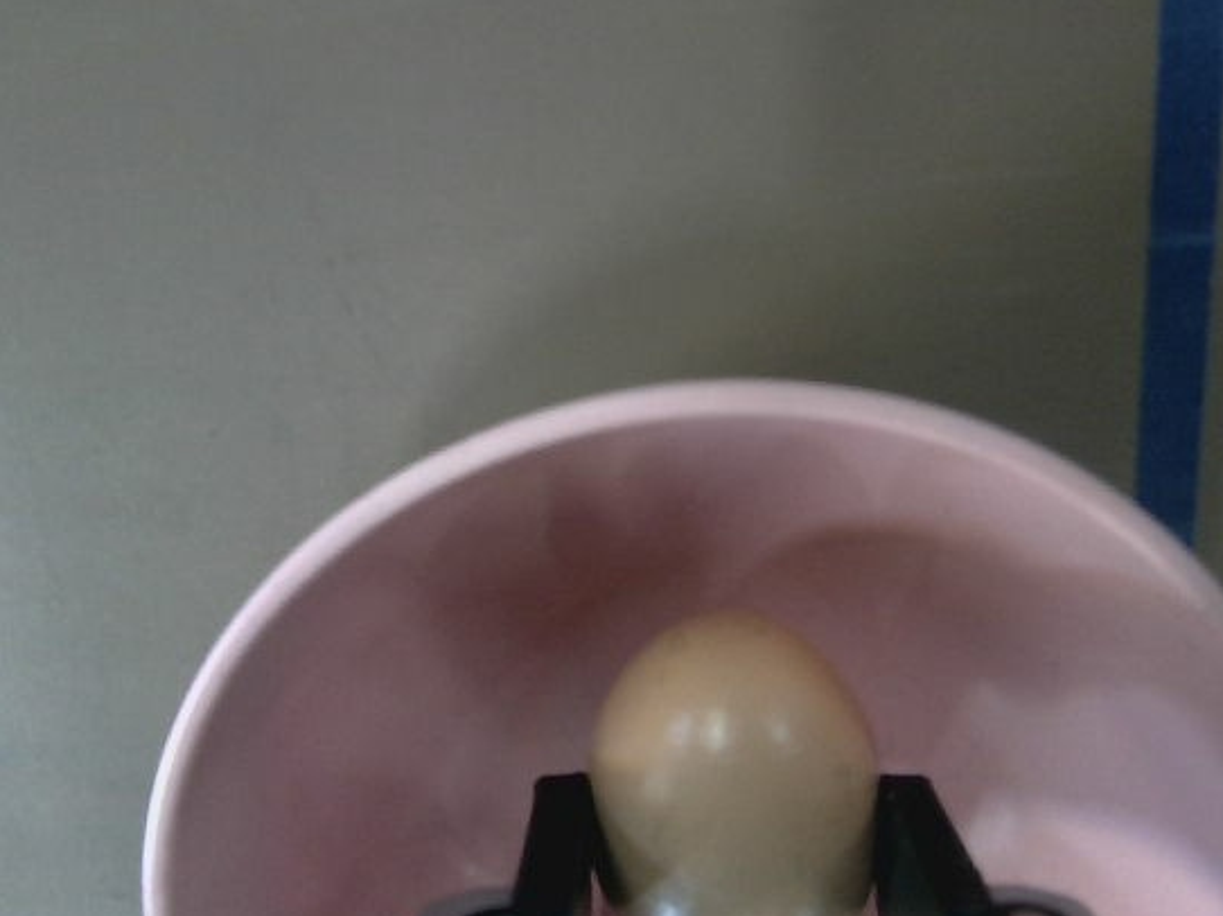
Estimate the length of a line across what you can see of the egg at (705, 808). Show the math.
Real size ~ 3.8 cm
Opposite edges: (596, 808), (874, 808)
Apparent size = 874 - 596 = 278 px
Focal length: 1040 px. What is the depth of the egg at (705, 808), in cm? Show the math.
Depth = focal length * real size / apparent size = 1040 * 3.8 / 278 = 14.2 cm
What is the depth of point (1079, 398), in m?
0.159
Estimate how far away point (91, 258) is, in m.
0.154
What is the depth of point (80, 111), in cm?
14.8
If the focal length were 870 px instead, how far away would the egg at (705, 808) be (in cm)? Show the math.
Depth = focal length * real size / apparent size = 870 * 3.8 / 278 = 11.9 cm
